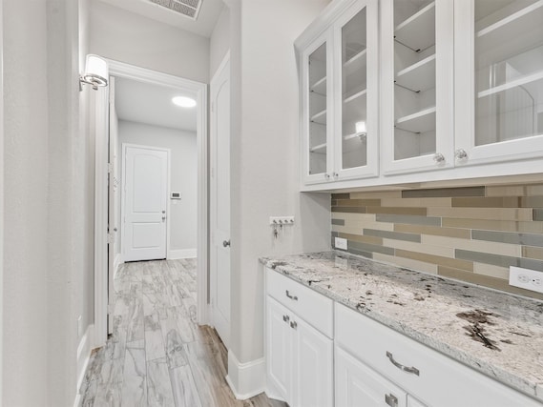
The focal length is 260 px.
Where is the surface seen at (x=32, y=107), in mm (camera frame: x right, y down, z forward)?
(-872, -352, 959)

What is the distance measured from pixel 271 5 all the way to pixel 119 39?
1.46 metres

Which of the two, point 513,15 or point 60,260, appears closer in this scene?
point 513,15

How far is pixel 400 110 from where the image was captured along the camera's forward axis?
1202 mm

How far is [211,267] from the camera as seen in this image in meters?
2.58

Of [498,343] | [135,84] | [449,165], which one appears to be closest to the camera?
[498,343]

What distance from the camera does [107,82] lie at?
2.07 metres

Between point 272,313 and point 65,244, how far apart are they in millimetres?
1119

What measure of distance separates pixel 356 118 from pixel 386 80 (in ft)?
0.82

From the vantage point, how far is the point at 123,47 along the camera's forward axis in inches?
91.1

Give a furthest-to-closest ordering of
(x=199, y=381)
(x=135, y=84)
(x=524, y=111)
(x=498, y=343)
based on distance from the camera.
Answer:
1. (x=135, y=84)
2. (x=199, y=381)
3. (x=524, y=111)
4. (x=498, y=343)

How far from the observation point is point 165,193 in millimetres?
5522

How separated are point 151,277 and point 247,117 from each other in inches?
140

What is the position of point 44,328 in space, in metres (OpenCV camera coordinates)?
(-0.95, 0.52, 1.10)

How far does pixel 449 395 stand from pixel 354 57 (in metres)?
1.52

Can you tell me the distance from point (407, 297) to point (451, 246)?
450 mm

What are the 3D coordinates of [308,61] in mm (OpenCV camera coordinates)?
(257, -978, 1786)

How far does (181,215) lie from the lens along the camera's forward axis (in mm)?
5750

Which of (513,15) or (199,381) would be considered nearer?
(513,15)

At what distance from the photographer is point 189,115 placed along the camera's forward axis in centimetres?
479

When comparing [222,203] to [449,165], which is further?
[222,203]

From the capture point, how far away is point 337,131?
1.54 metres

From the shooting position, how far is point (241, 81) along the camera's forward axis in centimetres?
164
